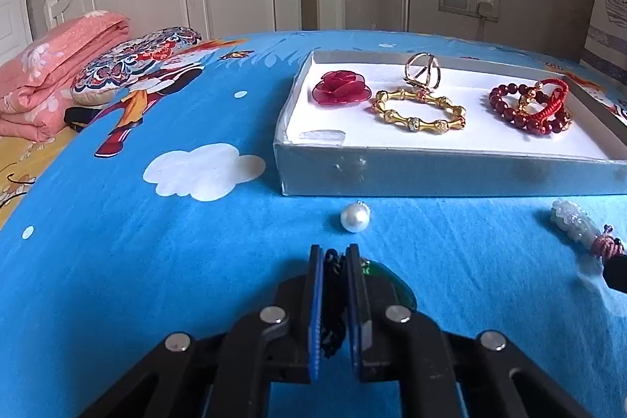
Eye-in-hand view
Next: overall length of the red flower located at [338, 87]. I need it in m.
0.042m
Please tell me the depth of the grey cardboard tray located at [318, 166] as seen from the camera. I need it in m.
0.151m
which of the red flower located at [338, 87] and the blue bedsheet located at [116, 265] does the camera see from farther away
The red flower
